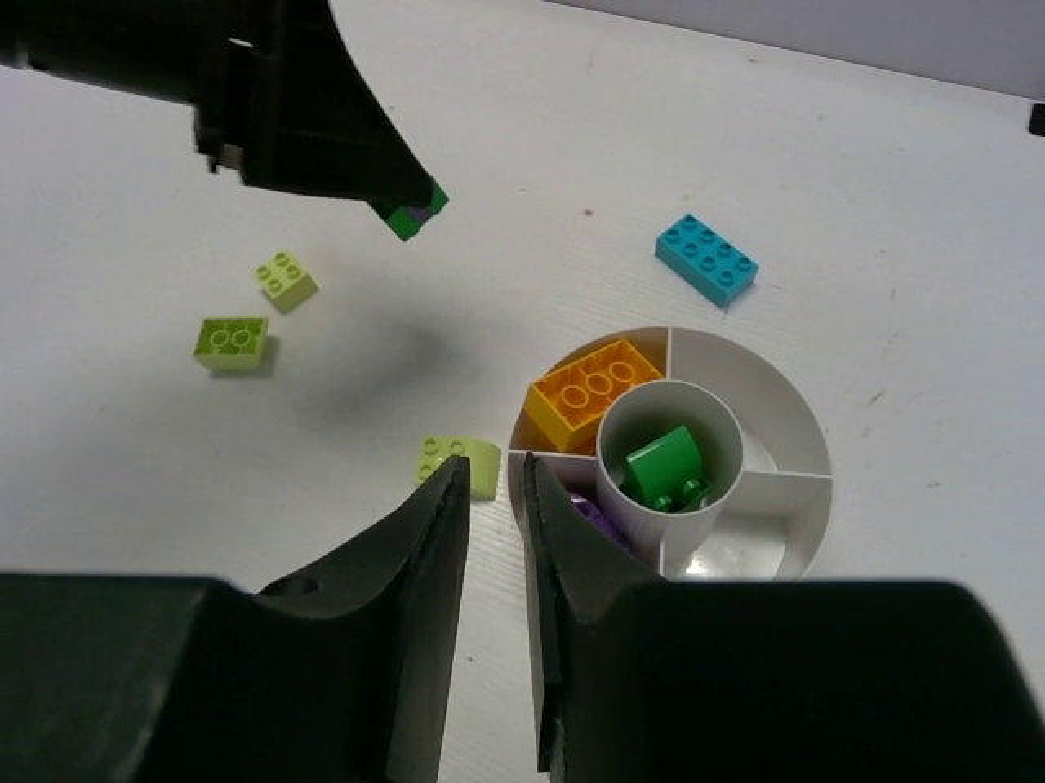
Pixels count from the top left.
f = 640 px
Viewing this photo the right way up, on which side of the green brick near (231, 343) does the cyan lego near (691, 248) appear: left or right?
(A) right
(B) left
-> (A) right
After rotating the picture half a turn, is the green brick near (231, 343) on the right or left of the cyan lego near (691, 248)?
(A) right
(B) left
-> (A) right
